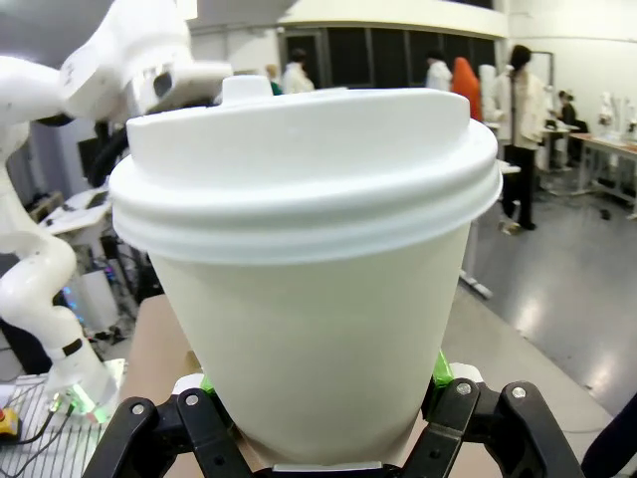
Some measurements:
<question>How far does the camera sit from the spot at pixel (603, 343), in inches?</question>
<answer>68 in</answer>
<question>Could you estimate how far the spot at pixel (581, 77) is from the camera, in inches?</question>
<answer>173 in</answer>
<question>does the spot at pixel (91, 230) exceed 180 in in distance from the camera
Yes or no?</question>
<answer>no</answer>
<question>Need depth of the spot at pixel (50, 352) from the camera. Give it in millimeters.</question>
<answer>636 mm</answer>
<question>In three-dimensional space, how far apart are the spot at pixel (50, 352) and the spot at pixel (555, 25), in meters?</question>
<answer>7.45 m</answer>
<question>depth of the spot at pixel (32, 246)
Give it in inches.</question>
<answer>23 in</answer>
